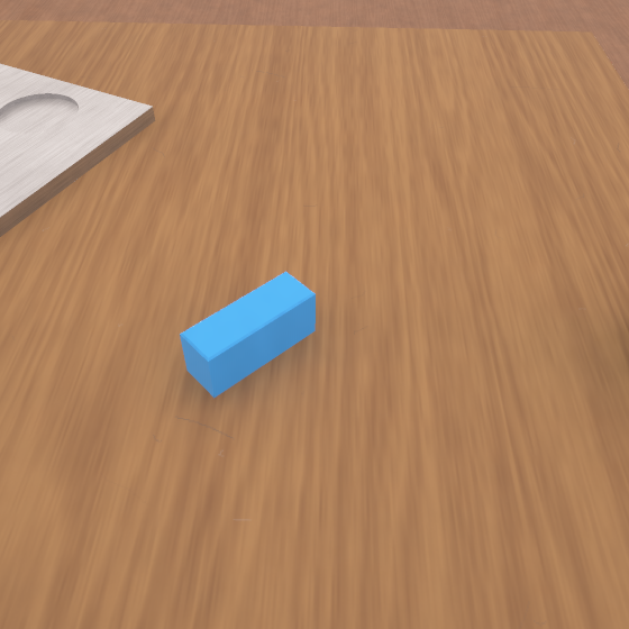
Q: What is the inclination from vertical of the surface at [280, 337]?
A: 0°
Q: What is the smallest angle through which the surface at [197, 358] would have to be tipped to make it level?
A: 89°
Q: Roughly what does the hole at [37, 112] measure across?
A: 1.9 inches
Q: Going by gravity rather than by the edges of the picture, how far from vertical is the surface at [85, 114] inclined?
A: 90°
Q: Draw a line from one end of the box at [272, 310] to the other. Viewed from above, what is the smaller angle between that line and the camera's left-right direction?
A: 42°
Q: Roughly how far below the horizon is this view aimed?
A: 46°
